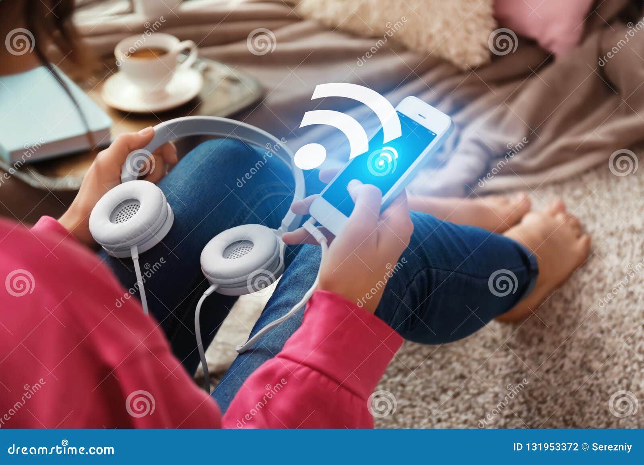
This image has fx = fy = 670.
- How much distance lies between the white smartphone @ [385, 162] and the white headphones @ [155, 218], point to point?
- It comes to 17.6cm.
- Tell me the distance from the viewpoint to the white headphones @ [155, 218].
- 49.3cm, roughly.
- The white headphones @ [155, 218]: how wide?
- Around 16.5cm, I'd say.
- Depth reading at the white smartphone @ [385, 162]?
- It's about 50.2cm away.
